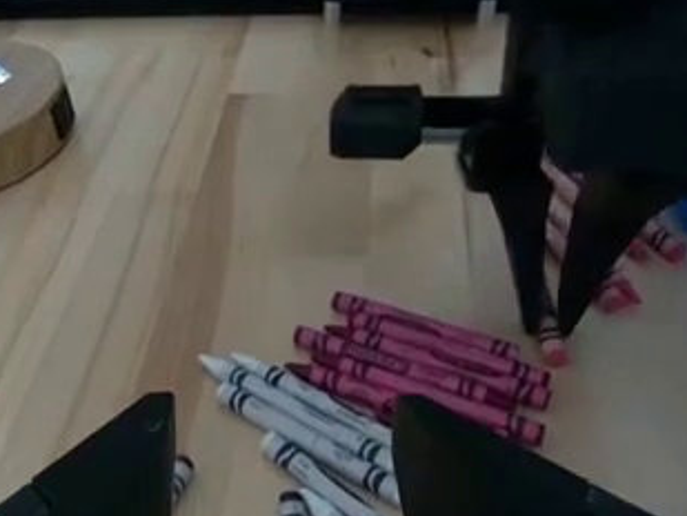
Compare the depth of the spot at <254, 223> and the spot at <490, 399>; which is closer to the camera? The spot at <490, 399>.
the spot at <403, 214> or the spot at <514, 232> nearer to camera The spot at <514, 232>.
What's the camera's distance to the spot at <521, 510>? 73 mm.
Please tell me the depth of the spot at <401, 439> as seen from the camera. 103 mm.
